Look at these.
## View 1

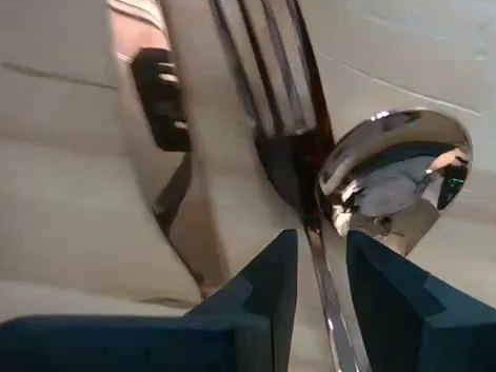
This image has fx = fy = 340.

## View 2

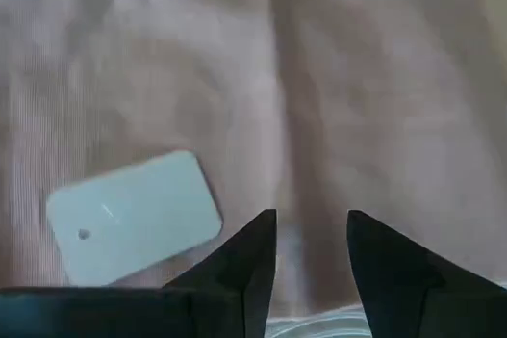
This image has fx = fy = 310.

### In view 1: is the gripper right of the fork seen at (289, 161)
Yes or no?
yes

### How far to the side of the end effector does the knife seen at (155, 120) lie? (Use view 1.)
left by 5 cm

